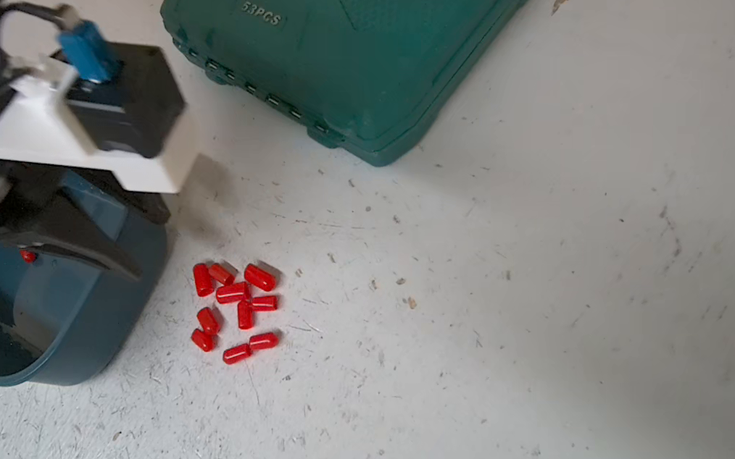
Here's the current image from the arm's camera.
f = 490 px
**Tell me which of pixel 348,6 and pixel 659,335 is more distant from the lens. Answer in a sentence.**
Of the two, pixel 348,6 and pixel 659,335, the farther is pixel 348,6.

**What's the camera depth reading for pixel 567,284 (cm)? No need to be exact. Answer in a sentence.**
From the viewpoint of this photo, pixel 567,284 is 29 cm away.

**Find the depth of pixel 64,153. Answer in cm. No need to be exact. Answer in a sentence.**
The distance between the lens and pixel 64,153 is 20 cm.

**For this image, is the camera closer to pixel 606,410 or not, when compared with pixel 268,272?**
Yes

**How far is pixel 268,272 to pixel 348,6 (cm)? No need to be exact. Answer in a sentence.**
The Euclidean distance from pixel 268,272 to pixel 348,6 measures 17 cm.

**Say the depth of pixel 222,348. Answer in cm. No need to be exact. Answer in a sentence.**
From where the picture was taken, pixel 222,348 is about 31 cm away.

